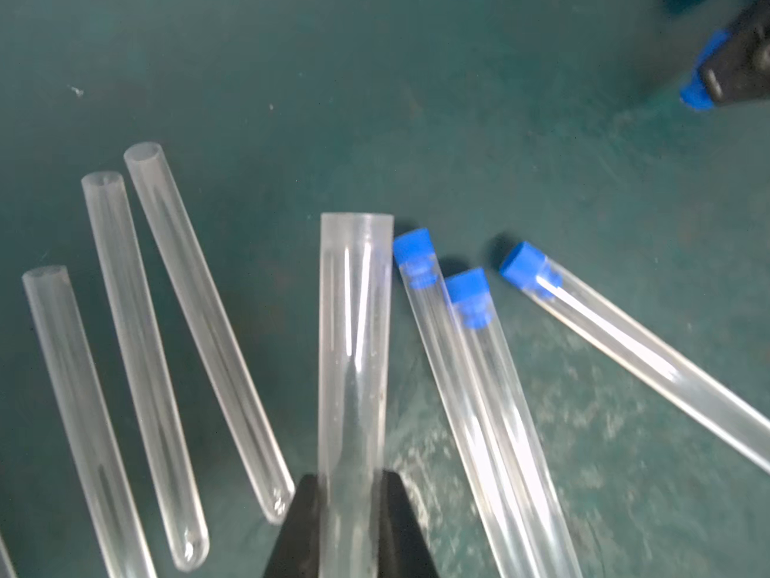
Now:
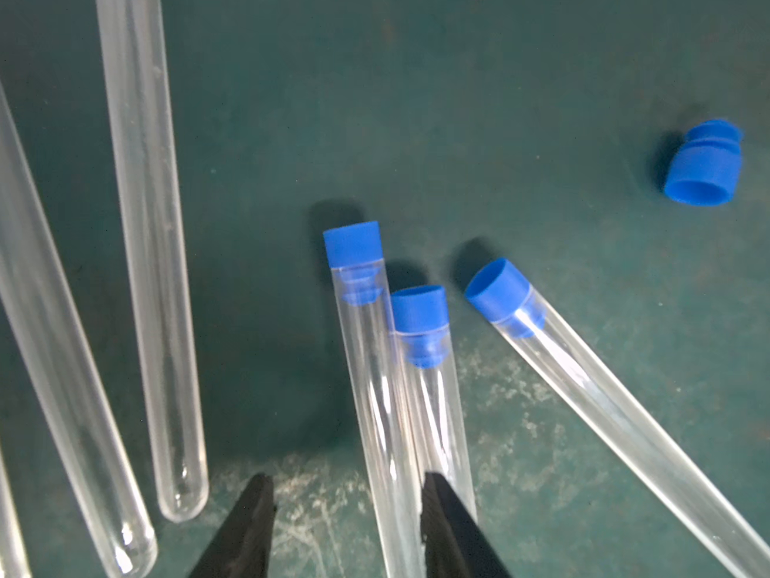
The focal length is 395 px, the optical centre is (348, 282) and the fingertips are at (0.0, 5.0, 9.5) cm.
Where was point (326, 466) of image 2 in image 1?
[415, 421]
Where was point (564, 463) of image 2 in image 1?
[606, 398]
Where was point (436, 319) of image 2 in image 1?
[479, 290]
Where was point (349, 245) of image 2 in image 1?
[409, 247]
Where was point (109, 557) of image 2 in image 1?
[266, 502]
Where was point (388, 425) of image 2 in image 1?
[457, 379]
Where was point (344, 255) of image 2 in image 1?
[406, 254]
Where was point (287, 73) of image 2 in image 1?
[351, 144]
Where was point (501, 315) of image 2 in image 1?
[526, 281]
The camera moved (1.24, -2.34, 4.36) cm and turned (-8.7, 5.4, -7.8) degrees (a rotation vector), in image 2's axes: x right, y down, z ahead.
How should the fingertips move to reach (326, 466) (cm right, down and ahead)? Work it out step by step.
Match in image 1: (415, 421)
Lens distortion: small
Without the rotation = (415, 421) rotated by (8.7, -5.4, 7.8) degrees = (361, 361)
Shift in y = 361 - 466 = -105 px
Pixels from centre = 361 - 282 = 79 px
Depth = (focal length * move down - pixels from centre * move ahead) / shift = (395 * (-2.34) - 79 * 4.36) / (-105) = (-924.3 - 344.44) / (-105) = -1268.74 / (-105) = 12.1 cm
Right of the camera ≈ -0.7 cm
Down from the camera ≈ 5.3 cm
From the fingertips = (right, down, depth) - fingertips = (-0.7, 5.3, 12.1) - (0.0, 5.0, 9.5) = (-0.7, 0.3, 2.6) cm
Would closing now pinch that exact spot? no
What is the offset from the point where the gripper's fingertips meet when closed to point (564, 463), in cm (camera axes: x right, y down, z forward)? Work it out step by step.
Match in image 1: (606, 398)
Lens distortion: small
Without the rotation = (606, 398) rotated by (8.7, -5.4, 7.8) degrees = (535, 359)
Shift in y = 359 - 463 = -104 px
Pixels from centre = 359 - 282 = 77 px
Depth = (focal length * move down - pixels from centre * move ahead) / shift = (395 * (-2.34) - 77 * 4.36) / (-104) = (-924.3 - 335.72) / (-104) = -1260.02 / (-104) = 12.1 cm
Right of the camera ≈ 6.7 cm
Down from the camera ≈ 5.2 cm
From the fingertips = (right, down, depth) - fingertips = (6.7, 5.2, 12.1) - (0.0, 5.0, 9.5) = (6.7, 0.2, 2.6) cm
Would closing now pinch that exact spot? no
